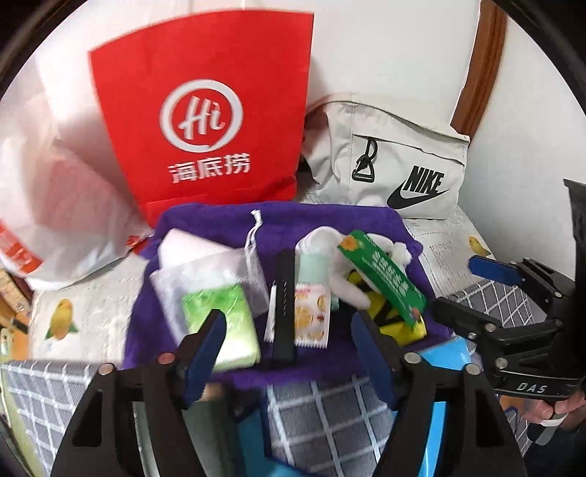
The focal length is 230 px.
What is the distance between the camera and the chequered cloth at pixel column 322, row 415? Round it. 7 in
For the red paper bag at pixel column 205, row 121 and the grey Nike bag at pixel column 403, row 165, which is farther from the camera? the grey Nike bag
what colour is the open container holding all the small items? it's purple.
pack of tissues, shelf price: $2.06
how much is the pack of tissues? $2.06
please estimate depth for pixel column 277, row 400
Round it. 7 in
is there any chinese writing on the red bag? yes, there are white chinese characters on it.
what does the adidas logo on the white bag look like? it's a nike logo, not adidas
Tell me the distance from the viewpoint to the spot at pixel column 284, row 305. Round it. 9 in
